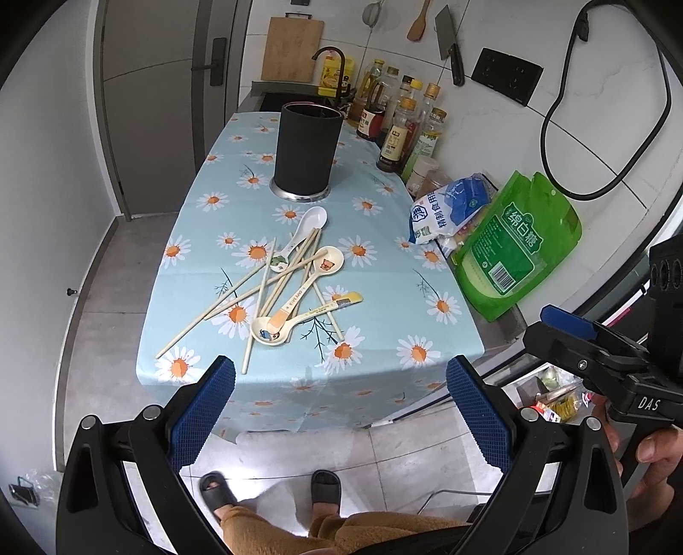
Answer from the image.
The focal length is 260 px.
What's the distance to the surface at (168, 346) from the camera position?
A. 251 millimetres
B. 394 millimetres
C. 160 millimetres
A.
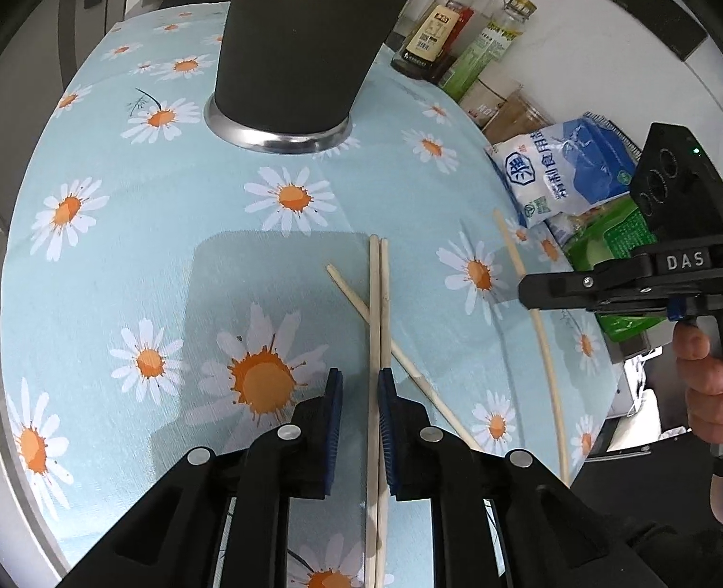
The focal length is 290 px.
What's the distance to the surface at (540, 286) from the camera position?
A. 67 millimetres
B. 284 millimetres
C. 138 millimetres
C.
